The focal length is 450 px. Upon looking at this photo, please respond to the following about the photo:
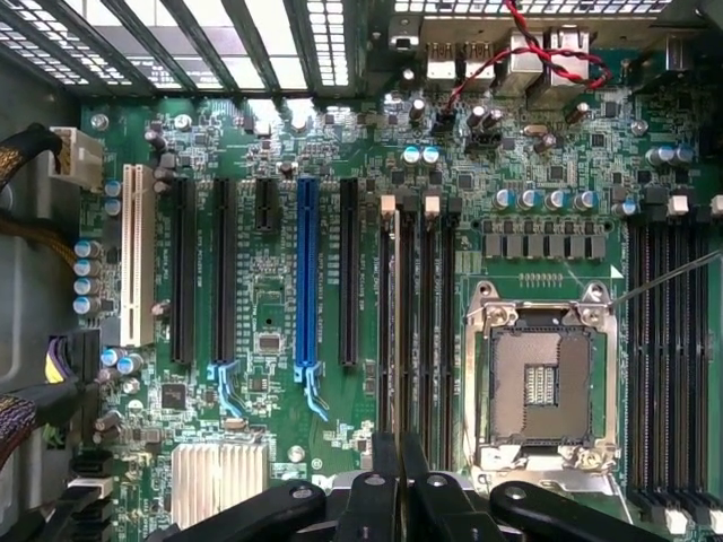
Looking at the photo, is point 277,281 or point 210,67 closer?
point 210,67

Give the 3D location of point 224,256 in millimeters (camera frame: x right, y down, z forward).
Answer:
(-67, -9, 219)

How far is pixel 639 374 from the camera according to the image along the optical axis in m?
0.218

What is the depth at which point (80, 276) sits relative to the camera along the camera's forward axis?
214mm

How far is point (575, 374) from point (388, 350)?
9.4 cm

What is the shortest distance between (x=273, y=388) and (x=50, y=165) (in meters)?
0.145

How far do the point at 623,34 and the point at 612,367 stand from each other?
156mm

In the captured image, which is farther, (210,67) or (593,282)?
(593,282)

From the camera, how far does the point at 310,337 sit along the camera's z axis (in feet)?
0.695

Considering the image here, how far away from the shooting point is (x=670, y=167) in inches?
8.75

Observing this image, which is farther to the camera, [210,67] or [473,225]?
[473,225]

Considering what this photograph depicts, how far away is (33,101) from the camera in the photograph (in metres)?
0.201

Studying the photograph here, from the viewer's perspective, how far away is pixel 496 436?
0.718 ft

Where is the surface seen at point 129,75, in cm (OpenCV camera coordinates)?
(-10.6, -9.2, 20.2)

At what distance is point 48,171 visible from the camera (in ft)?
0.692

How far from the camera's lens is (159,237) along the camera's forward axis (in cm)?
22.1

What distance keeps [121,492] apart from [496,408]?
192mm
